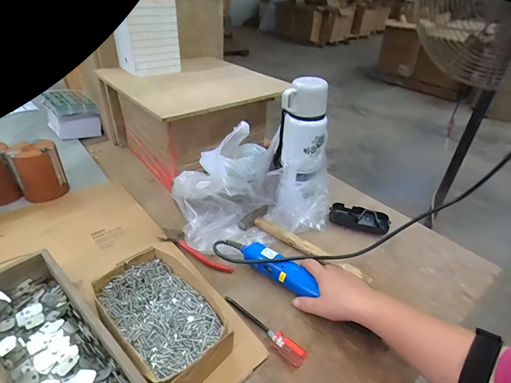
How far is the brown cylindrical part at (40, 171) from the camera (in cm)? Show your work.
Edges: (24, 141), (45, 202)
Real span: about 12.4 cm
Apparent span = sqrt((45 - 24)^2 + (202 - 141)^2) = 65 px
Focal length: about 310 px
Distance = focal length * real span / apparent span = 310 * 12.4 / 65 = 59.1 cm
